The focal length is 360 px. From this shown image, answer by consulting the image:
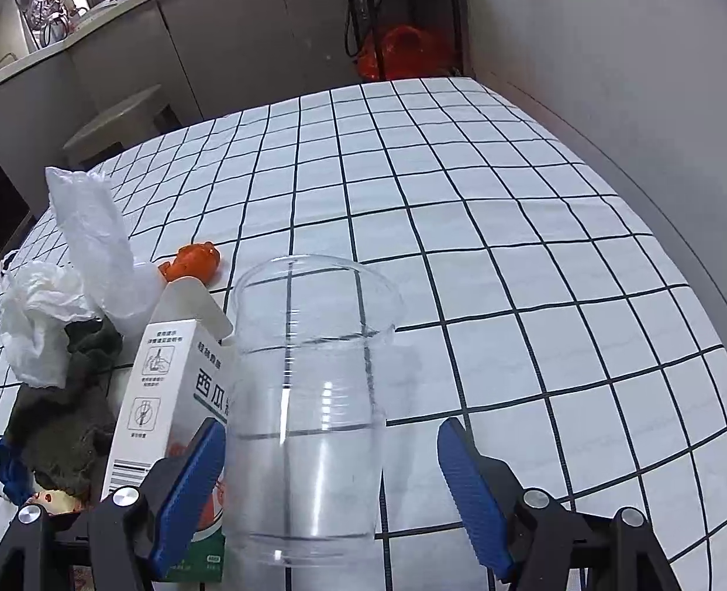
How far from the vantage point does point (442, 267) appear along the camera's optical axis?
0.197 metres

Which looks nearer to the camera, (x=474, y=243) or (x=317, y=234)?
(x=474, y=243)

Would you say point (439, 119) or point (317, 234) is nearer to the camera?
point (317, 234)

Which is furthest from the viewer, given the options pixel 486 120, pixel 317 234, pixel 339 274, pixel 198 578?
pixel 486 120

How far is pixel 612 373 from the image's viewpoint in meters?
0.143

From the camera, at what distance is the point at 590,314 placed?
166 mm

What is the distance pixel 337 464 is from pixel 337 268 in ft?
0.362

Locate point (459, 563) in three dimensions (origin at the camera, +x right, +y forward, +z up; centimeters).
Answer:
(3.8, 10.3, -9.7)

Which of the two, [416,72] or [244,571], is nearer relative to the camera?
[244,571]

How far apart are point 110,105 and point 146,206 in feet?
3.323

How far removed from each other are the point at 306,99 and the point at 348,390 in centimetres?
38.9

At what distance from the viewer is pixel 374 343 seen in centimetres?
17.1

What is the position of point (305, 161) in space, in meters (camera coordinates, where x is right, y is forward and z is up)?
(-0.049, 0.300, 0.119)

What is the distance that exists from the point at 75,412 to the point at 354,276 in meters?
0.172

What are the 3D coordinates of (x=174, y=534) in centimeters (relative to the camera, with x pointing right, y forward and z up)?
(-4.2, 6.0, -5.3)

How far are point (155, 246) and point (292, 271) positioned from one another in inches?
5.27

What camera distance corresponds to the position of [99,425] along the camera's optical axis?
0.132 m

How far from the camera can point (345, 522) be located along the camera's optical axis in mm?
118

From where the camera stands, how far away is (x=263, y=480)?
0.132 metres

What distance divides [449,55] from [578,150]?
0.417m

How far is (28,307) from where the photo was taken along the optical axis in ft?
0.416

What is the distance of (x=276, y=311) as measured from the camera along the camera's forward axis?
19.2 centimetres

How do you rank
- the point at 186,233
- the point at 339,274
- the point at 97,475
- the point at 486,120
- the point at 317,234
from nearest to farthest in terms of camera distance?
the point at 97,475 → the point at 339,274 → the point at 317,234 → the point at 186,233 → the point at 486,120
